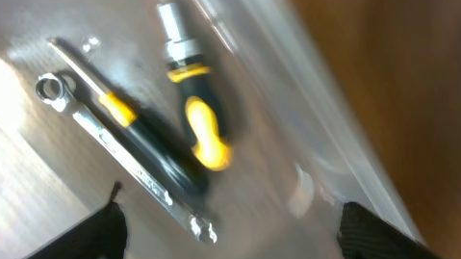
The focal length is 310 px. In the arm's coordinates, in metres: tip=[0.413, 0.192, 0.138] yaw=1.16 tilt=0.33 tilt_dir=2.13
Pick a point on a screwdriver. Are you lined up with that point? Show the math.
Screwdriver: pixel (205, 127)
Going straight down, the gripper lands at: (197, 136)
Offset right in the image ~ 0.006 m
Offset up in the image ~ 0.007 m
Image right, in the arm's axes = (cos(yaw), sin(yaw)) = (cos(1.16), sin(1.16)) = (0.399, 0.917)
Image up, in the arm's axes = (-sin(yaw), cos(yaw)) = (-0.917, 0.399)
Move = offset right * image right + offset up * image up = 0.006 * (0.399, 0.917) + 0.007 * (-0.917, 0.399) = (-0.004, 0.008) m
Goal = tip + move = (0.413, 0.192) + (-0.004, 0.008) = (0.409, 0.200) m
Length of the move = sqrt((-0.004)**2 + 0.008**2) = 0.009 m
Lined up (within 0.02 m)? 0.009 < 0.02, so yes
